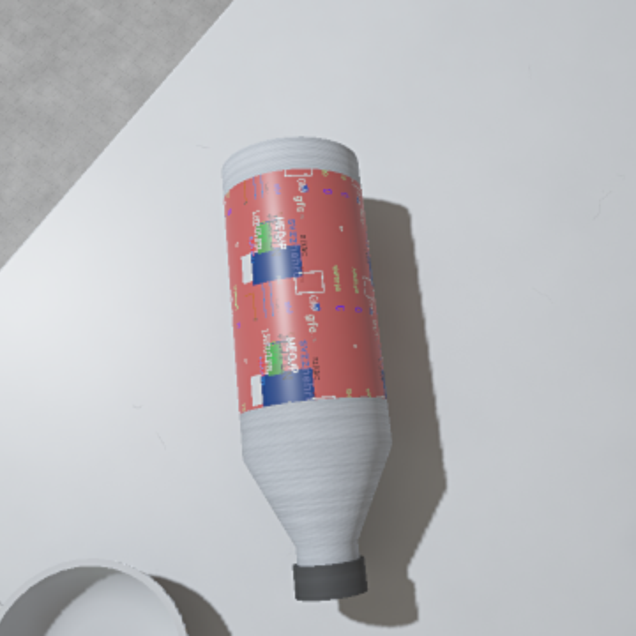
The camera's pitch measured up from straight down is 13 deg.
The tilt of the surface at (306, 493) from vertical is 60 deg.
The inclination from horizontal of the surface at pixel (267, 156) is 15 deg.
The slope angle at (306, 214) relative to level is 11 deg.
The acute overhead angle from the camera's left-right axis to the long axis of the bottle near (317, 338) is 84 deg.
